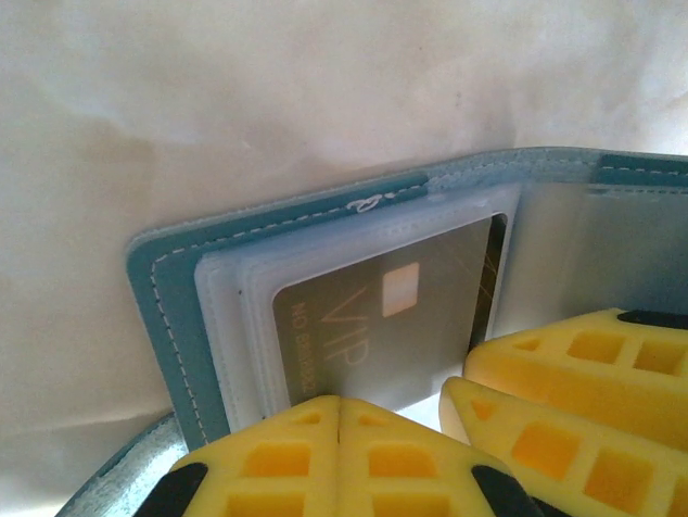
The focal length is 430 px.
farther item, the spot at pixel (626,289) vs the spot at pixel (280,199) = The spot at pixel (626,289).
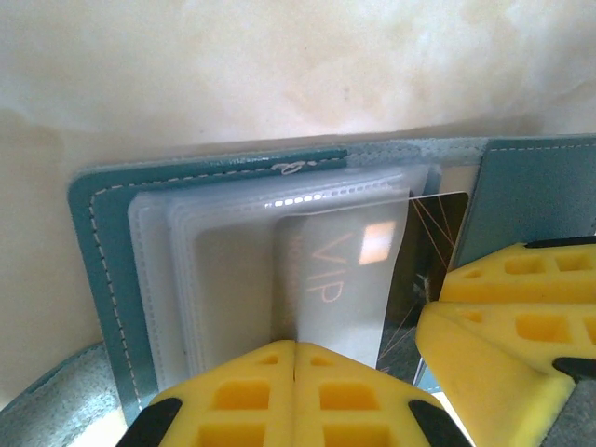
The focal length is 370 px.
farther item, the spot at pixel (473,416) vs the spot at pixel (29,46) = The spot at pixel (473,416).
